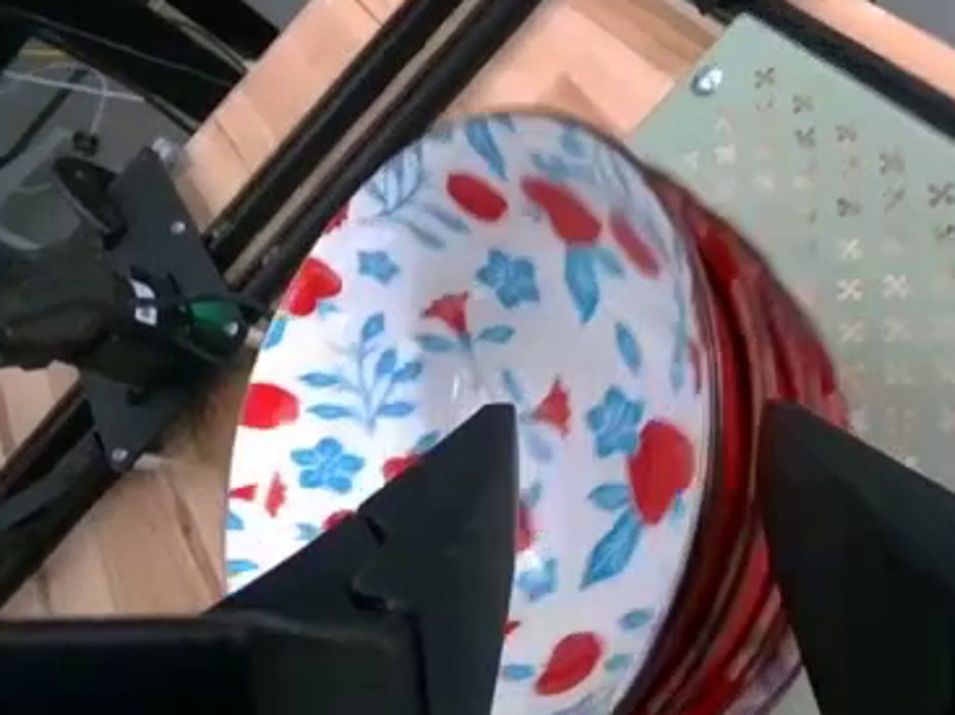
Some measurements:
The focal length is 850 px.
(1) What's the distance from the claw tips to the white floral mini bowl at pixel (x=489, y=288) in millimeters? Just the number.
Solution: 83
